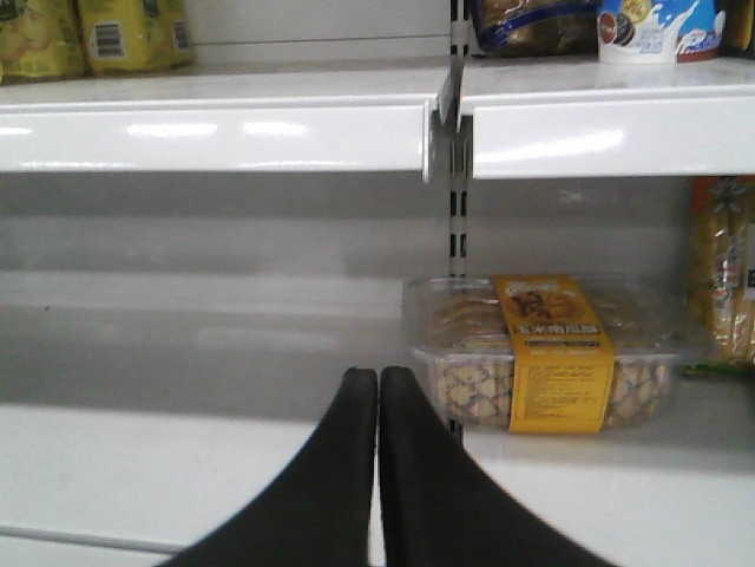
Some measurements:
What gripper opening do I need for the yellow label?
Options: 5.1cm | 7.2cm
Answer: 7.2cm
